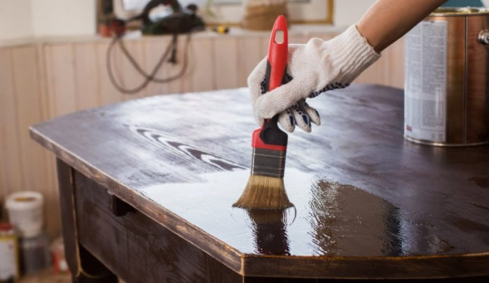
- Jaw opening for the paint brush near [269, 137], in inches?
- 1.7 inches.
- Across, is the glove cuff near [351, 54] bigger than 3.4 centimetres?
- Yes.
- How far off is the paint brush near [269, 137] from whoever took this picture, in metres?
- 1.425 metres.
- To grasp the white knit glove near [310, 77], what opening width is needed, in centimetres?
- 11.0 centimetres.
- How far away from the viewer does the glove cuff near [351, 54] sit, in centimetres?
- 146.9 centimetres.
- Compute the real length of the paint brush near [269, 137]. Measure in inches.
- 9.7 inches.
